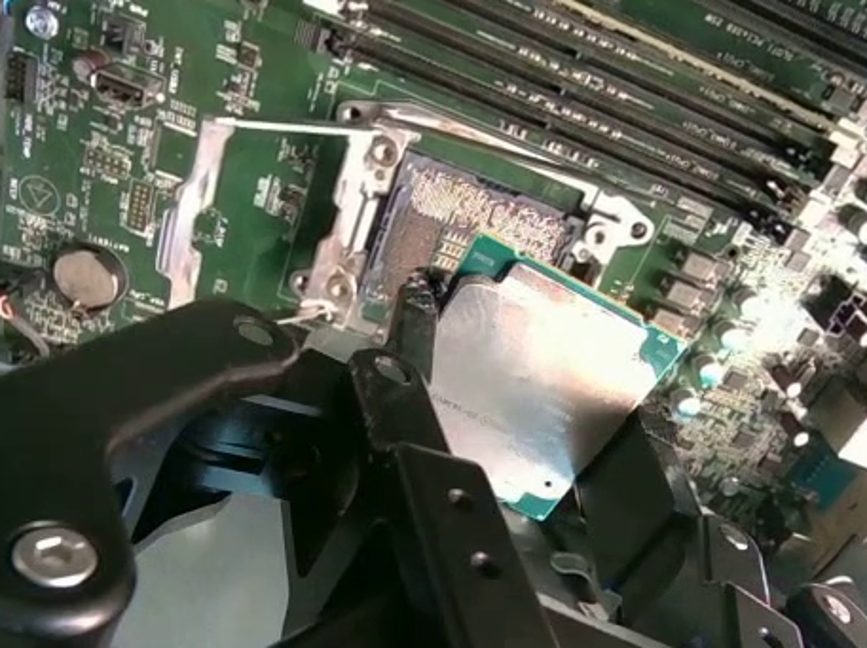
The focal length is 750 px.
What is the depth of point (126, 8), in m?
0.204
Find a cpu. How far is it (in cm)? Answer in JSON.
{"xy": [535, 376], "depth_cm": 14.4}
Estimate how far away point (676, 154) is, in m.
0.224
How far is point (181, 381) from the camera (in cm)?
9.0
